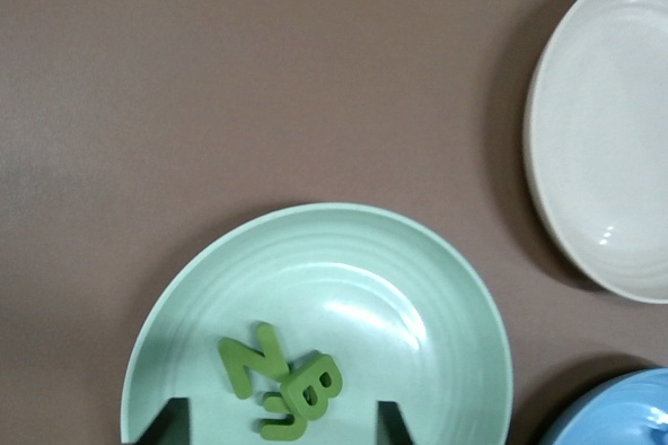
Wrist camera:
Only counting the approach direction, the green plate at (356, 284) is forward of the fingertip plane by 7.4cm.
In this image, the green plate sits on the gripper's right.
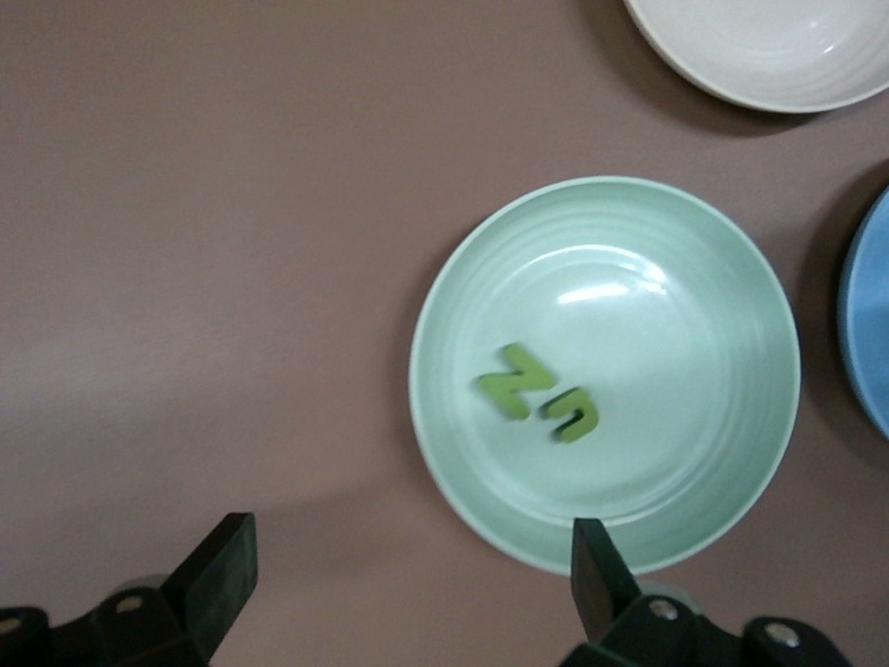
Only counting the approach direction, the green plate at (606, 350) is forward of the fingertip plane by 12.5cm.
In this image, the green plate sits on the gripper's right.
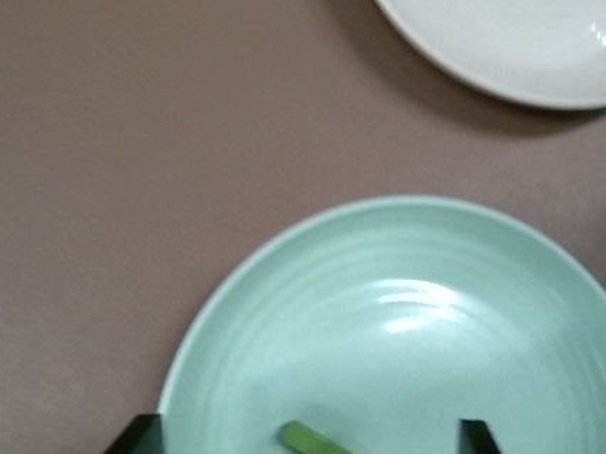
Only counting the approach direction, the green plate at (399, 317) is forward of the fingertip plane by 7.0cm.
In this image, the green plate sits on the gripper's right.
